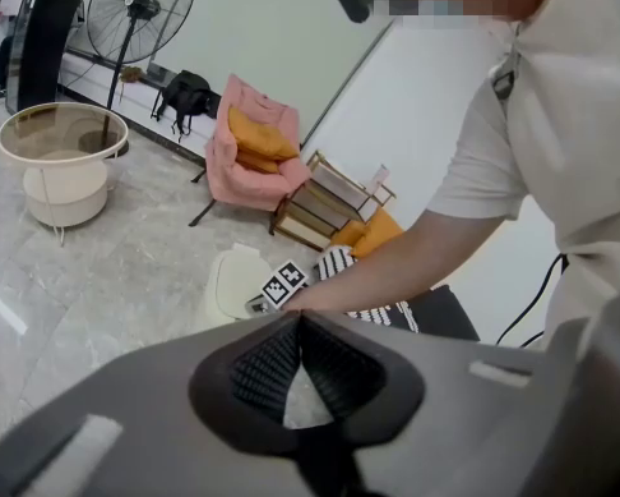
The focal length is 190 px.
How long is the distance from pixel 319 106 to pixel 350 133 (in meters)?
0.399

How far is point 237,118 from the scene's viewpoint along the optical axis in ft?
3.121

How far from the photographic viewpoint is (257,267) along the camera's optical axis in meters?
0.686

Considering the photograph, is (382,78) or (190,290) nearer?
(190,290)

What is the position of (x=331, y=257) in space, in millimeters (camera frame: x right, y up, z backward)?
(137, -59, -1265)

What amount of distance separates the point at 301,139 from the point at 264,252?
1108 mm

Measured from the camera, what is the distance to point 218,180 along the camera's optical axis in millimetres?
985

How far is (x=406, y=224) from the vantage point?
1.905 metres

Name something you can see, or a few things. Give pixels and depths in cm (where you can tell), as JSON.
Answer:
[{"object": "standing fan", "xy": [137, 9]}, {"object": "round table", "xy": [60, 155]}, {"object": "bin", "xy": [228, 284], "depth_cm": 56.3}]

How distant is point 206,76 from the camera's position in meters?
1.140

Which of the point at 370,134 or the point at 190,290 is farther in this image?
the point at 370,134

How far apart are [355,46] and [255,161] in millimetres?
1360

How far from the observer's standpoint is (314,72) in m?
1.226

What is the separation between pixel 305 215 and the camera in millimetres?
1718

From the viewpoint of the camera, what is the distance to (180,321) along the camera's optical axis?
2.401 feet

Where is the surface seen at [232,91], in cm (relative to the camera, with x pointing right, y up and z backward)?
(-50.3, 103.8, -95.8)

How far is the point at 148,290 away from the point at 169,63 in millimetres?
1991

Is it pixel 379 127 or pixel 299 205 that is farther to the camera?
pixel 299 205
